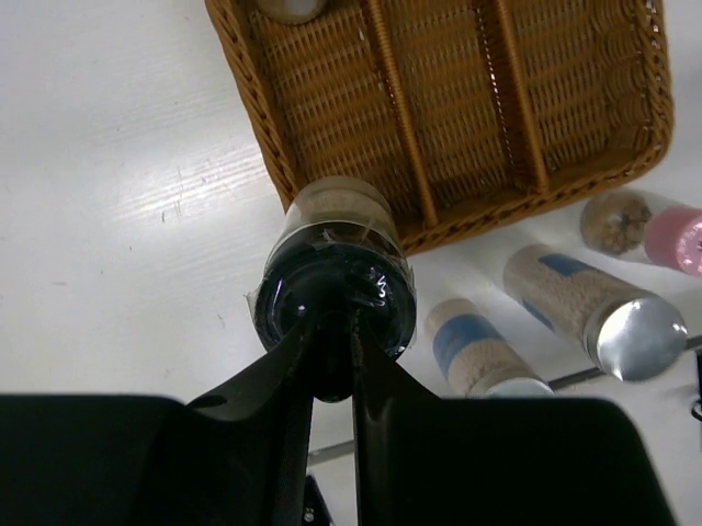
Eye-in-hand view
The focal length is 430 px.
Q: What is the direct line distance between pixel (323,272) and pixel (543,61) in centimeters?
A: 30.8cm
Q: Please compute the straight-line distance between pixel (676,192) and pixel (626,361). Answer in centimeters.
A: 21.9cm
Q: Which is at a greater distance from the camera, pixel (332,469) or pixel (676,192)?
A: Pixel (676,192)
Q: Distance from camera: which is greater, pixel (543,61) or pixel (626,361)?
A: Pixel (543,61)
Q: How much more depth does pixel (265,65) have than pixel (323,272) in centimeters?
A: 18.3cm
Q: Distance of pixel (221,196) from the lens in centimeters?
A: 37.2cm
